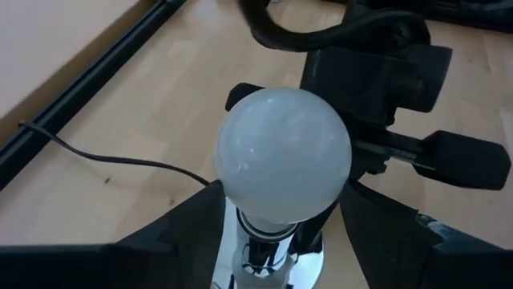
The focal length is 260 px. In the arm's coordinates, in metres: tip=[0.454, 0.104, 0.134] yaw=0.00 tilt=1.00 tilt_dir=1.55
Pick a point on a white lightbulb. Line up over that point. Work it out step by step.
White lightbulb: at (284, 152)
Where the gripper would land: (282, 192)
Error right in the picture ≈ -0.001 m
Error up in the picture ≈ 0.005 m
Picture right, in the arm's axes = (cos(yaw), sin(yaw)) = (cos(0.00), sin(0.00)) = (1.000, 0.000)
Picture up, in the arm's axes = (-sin(yaw), cos(yaw)) = (0.000, 1.000)
Move = error right × picture right + error up × picture up = -0.001 × (1.000, 0.000) + 0.005 × (0.000, 1.000) = (-0.001, 0.005) m
Target = tip + move = (0.454, 0.104) + (-0.001, 0.005) = (0.453, 0.109) m
Distance to move = √((-0.001)² + 0.005²) = 0.005 m
Lined up before the move (within 0.02 m)? 0.005 < 0.02, so yes
